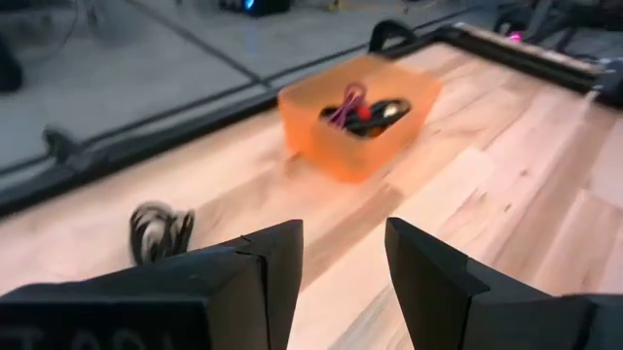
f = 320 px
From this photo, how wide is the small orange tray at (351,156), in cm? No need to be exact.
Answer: Around 21 cm, I'd say.
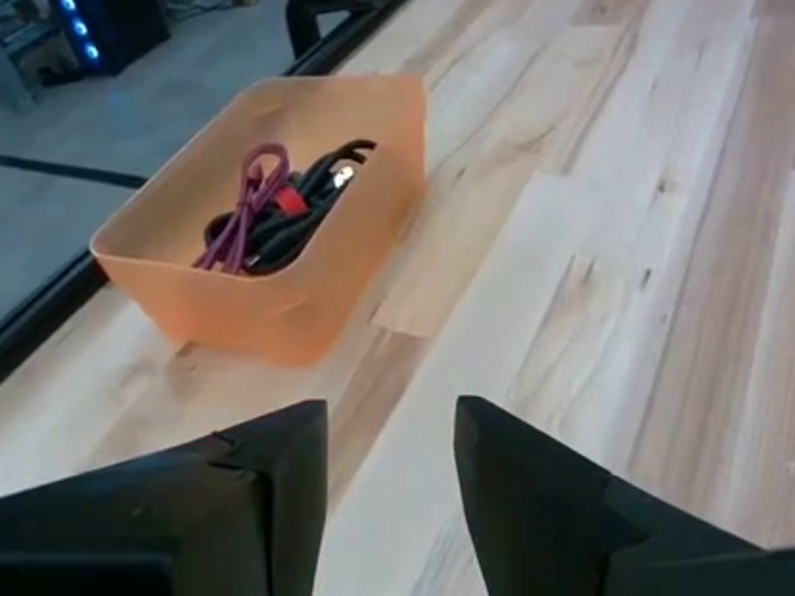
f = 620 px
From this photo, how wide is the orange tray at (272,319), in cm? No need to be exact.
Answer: Around 21 cm, I'd say.
